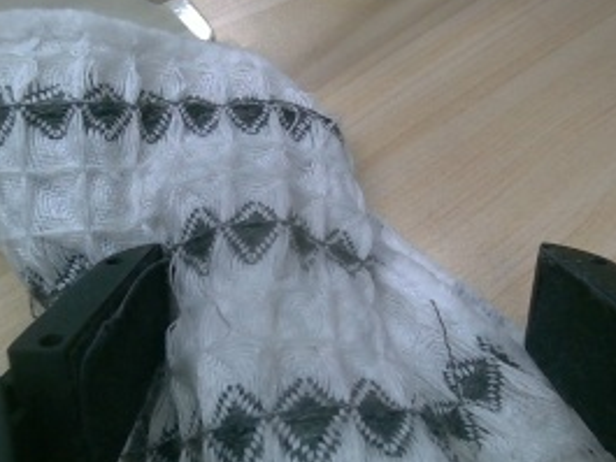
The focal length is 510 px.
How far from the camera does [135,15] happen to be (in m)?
0.172

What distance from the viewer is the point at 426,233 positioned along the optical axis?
0.410 feet

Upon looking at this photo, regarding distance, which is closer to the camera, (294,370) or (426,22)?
(294,370)

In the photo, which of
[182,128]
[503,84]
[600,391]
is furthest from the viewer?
[503,84]

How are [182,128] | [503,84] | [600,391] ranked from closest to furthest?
[600,391] → [182,128] → [503,84]

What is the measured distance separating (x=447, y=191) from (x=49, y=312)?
0.098 metres

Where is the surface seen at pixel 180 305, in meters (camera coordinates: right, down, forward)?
(-0.021, 0.012, 0.084)

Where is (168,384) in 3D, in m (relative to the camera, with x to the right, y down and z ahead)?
(-0.022, 0.025, 0.080)

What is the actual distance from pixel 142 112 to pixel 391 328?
0.061 metres

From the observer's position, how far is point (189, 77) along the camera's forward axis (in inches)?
4.01

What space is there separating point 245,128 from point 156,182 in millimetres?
20

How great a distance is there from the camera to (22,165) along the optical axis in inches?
3.45

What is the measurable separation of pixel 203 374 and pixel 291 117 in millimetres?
56

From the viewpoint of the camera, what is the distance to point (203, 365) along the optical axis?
74mm

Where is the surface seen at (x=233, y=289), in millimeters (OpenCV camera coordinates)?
(-12, 9, 82)

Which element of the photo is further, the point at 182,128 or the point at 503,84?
the point at 503,84

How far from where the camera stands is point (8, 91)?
3.44 inches

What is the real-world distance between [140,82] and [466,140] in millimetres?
86

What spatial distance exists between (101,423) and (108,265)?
2.5 centimetres

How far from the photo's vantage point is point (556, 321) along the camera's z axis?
0.082 m

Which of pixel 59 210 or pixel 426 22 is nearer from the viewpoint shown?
pixel 59 210

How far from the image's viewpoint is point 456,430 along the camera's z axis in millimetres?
76

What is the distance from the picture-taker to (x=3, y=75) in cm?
8.8
